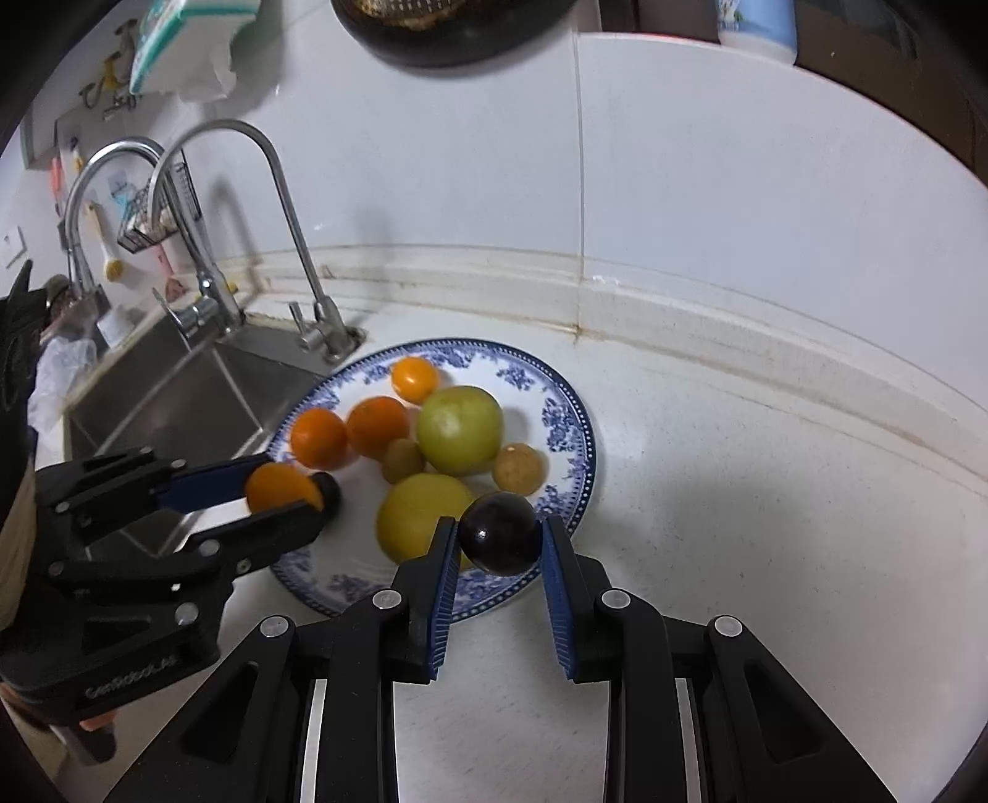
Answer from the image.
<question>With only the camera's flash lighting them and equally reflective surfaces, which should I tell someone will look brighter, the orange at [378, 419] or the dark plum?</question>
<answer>The dark plum</answer>
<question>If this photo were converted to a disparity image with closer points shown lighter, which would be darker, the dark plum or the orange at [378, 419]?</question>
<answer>The orange</answer>
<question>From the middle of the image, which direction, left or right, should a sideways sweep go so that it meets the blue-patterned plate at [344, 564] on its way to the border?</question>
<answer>Left</answer>
